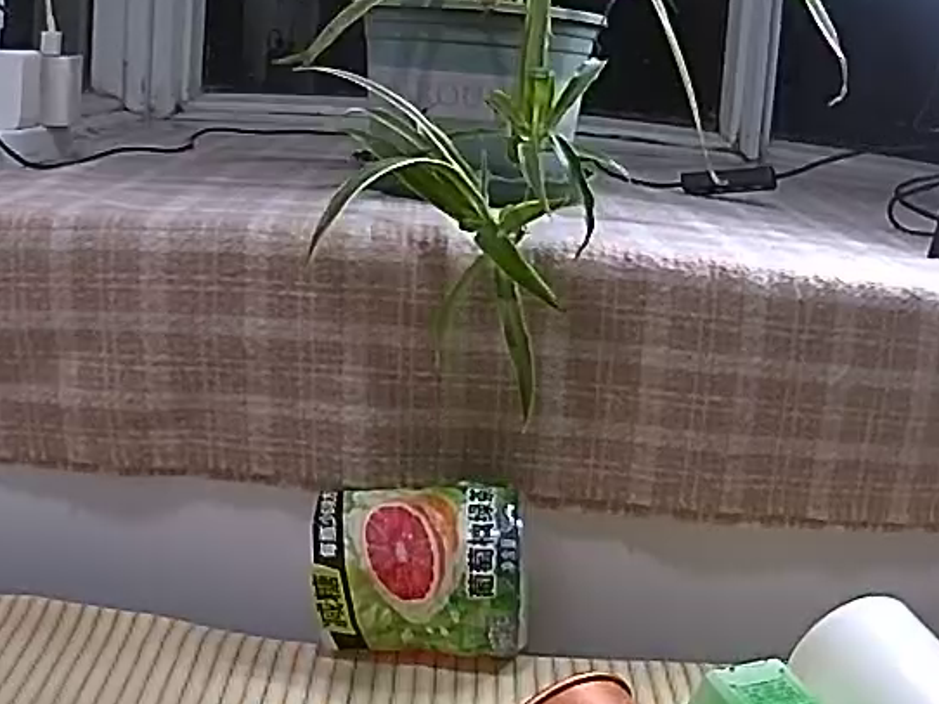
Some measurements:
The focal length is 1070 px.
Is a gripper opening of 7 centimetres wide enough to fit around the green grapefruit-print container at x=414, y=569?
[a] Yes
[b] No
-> b
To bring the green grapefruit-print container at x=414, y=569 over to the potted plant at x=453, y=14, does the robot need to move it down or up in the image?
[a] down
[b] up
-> b
